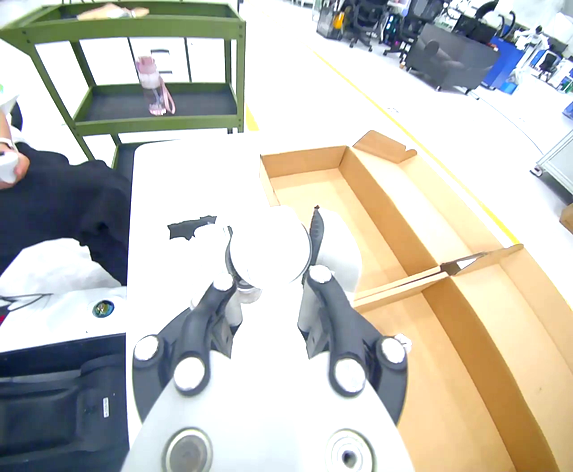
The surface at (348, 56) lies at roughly 2.81 m from the camera.
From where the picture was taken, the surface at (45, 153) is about 0.60 m away.
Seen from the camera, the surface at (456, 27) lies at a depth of 2.27 m.
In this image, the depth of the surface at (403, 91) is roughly 2.34 m.
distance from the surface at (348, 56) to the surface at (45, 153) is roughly 3.47 m
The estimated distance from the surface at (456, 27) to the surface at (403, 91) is 1.14 m.
